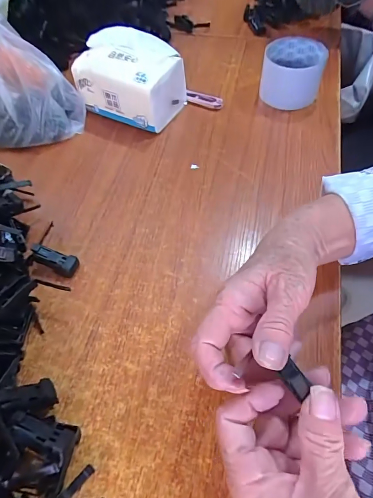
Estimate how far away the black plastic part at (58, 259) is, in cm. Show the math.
Opposite edges: (30, 249), (79, 265)
True size ≈ 5.4 cm
Apparent size = √((79 - 30)² + (265 - 249)²) = 52 px
Focal length ≈ 330 px
Distance from the camera = focal length · true size / apparent size = 330 · 5.4 / 52 = 34.3 cm
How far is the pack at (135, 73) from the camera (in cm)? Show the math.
Opposite edges: (72, 63), (186, 101)
True size ≈ 17.1 cm
Apparent size = √((186 - 72)² + (101 - 63)²) = 120 px
Distance from the camera = focal length · true size / apparent size = 330 · 17.1 / 120 = 47.0 cm
